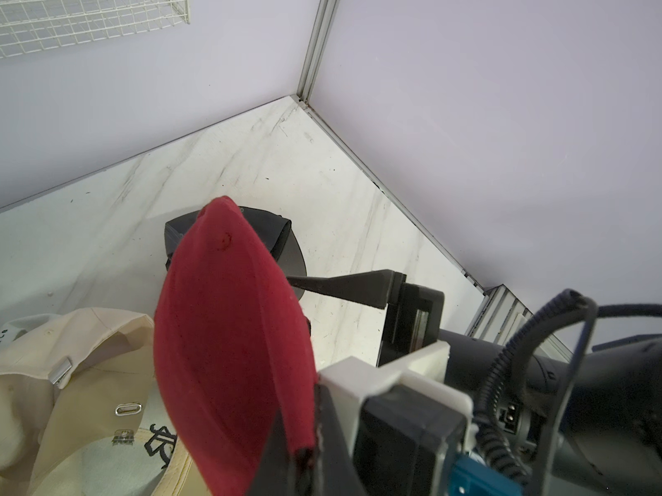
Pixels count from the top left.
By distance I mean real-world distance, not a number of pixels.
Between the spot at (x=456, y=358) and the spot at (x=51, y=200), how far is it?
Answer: ~63.2 cm
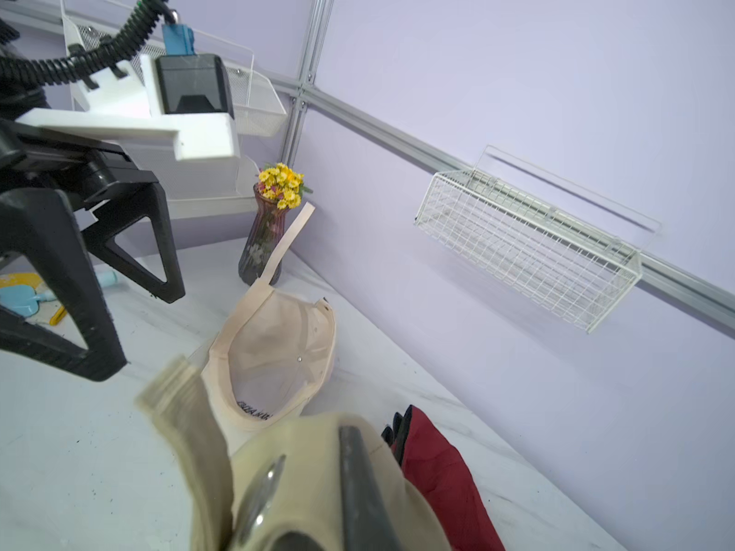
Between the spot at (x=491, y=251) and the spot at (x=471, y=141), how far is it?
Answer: ~19.1 cm
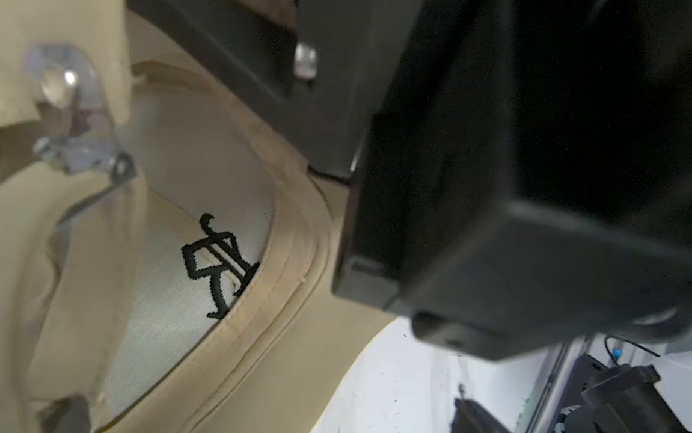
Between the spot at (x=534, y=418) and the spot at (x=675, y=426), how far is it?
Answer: ~15.8 cm
